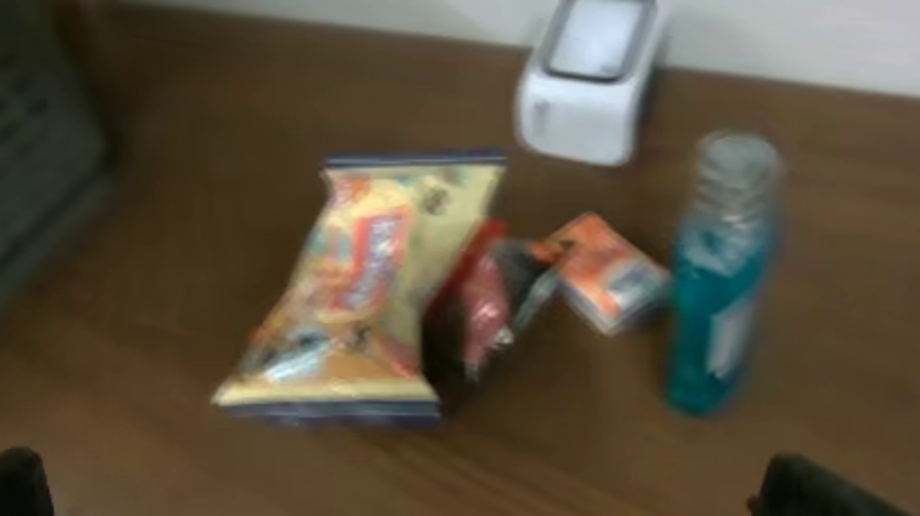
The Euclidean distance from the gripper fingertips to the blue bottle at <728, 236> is 28.0 centimetres.
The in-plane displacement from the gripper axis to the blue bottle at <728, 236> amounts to 14.8 centimetres right and 7.2 centimetres down.
